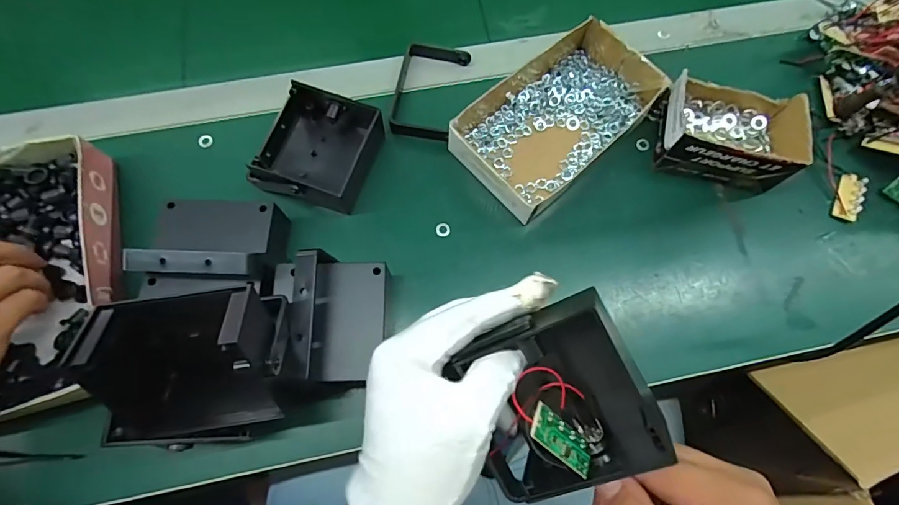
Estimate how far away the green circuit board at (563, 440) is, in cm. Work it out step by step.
Edge pixels: (539, 400), (586, 479)
Real size ≈ 4.6 cm
Size in pixels = √((586 - 539)² + (479 - 400)²) = 92 px
Focal length ≈ 440 px
Distance from the camera = focal length · real size / size in pixels = 440 · 4.6 / 92 = 22.0 cm
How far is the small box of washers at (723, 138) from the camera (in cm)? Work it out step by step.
Edge pixels: (660, 118), (813, 150)
Real size ≈ 13.7 cm
Size in pixels = √((813 - 660)² + (150 - 118)²) = 156 px
Distance from the camera = focal length · real size / size in pixels = 440 · 13.7 / 156 = 38.6 cm
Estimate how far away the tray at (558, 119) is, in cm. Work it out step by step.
Edge pixels: (481, 182), (630, 46)
Real size ≈ 18.1 cm
Size in pixels = √((630 - 481)² + (182 - 46)²) = 202 px
Distance from the camera = focal length · real size / size in pixels = 440 · 18.1 / 202 = 39.4 cm
